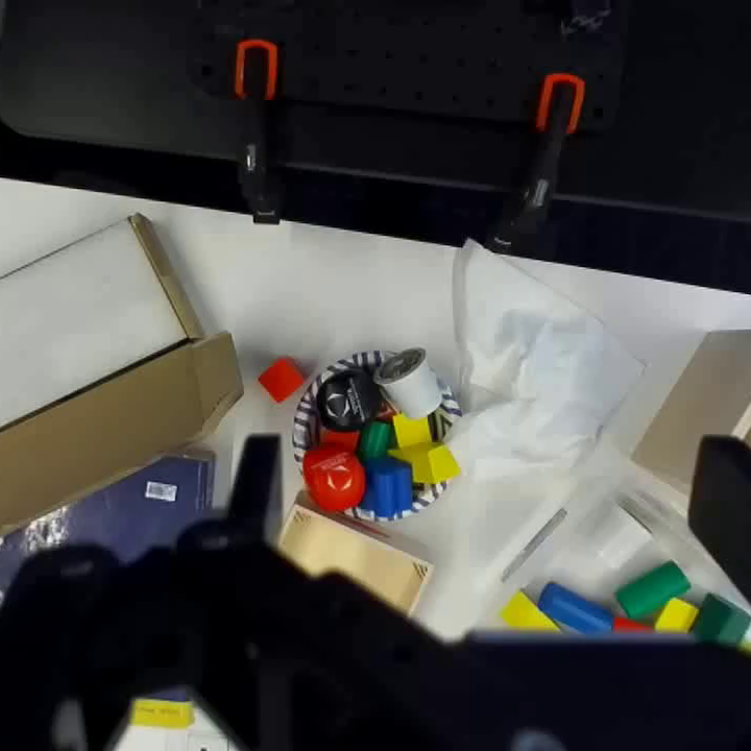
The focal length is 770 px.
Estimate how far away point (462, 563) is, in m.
0.700
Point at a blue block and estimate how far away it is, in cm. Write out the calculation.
Location: (384, 502)
Endpoints: (385, 457), (385, 516)
Size in the image = 516 - 457 = 59 px
Physical size ≈ 5.2 cm
Distance = focal length * physical size / size in the image = 770 * 5.2 / 59 = 67.9 cm
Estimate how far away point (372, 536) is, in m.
0.668
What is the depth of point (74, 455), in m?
0.584
